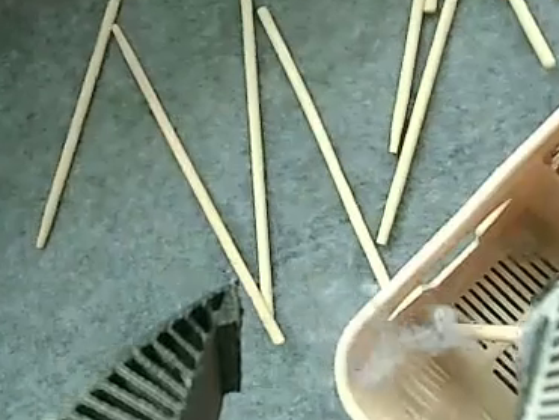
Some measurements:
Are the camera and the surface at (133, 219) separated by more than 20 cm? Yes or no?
yes
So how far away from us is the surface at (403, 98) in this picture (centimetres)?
30.2 cm
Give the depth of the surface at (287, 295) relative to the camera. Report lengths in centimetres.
31.7 cm
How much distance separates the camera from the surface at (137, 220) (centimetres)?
33.2 cm
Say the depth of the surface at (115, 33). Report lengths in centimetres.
33.2 cm
